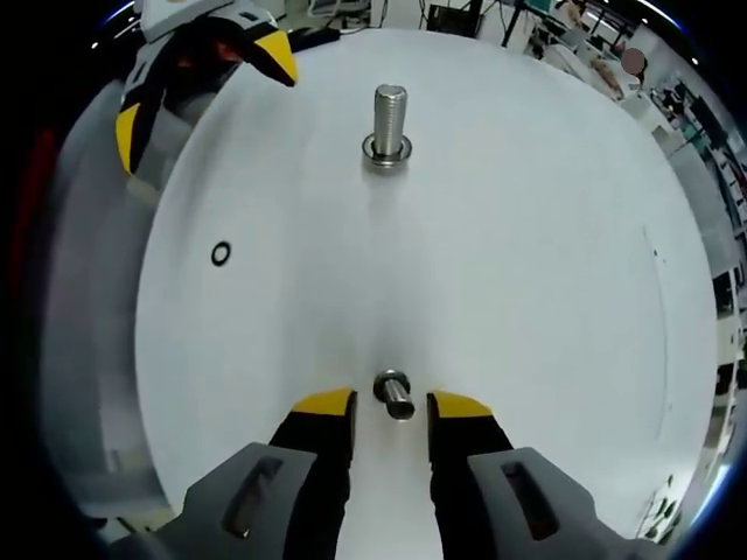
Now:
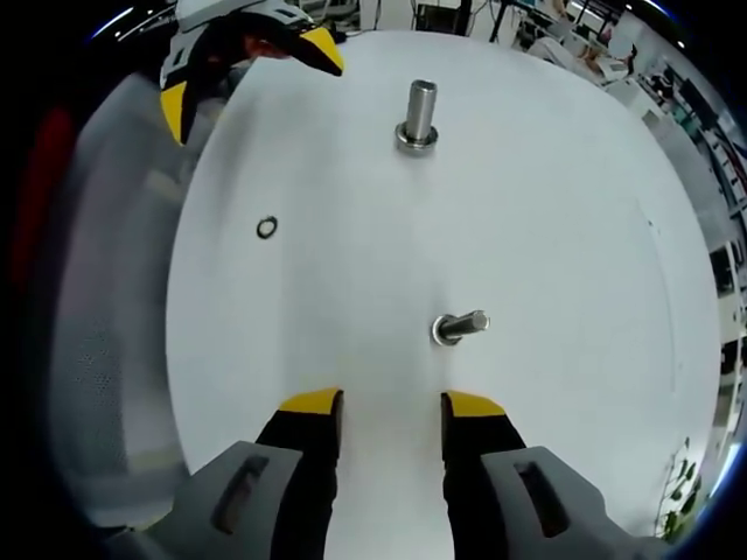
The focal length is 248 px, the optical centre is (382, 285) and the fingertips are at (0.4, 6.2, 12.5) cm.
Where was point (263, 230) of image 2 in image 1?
[218, 256]
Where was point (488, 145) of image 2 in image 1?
[476, 159]
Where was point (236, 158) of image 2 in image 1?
[204, 171]
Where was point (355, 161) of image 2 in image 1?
[317, 180]
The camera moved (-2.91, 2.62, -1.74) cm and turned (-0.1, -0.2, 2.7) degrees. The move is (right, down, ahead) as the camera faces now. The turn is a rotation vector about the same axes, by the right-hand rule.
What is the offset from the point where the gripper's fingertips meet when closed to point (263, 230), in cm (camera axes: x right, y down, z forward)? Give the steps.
Same point in image 1: (218, 256)
Lens distortion: too large to triangulate
Estimated depth ≈ 17.2 cm
Right of the camera ≈ -9.1 cm
Down from the camera ≈ -4.3 cm
From the fingertips = (right, down, depth) - fingertips = (-9.1, -4.3, 17.2) - (0.4, 6.2, 12.5) = (-9.5, -10.5, 4.7) cm
Would the fingertips close on that exact spot? no
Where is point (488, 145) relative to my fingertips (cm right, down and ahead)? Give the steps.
Same point in image 1: (476, 159)
Lens distortion: too large to triangulate
Estimated depth ≈ 19.7 cm
Right of the camera ≈ 10.3 cm
Down from the camera ≈ -13.6 cm
From the fingertips = (right, down, depth) - fingertips = (10.3, -13.6, 19.7) - (0.4, 6.2, 12.5) = (9.9, -19.8, 7.2) cm
Would the fingertips close on that exact spot? no
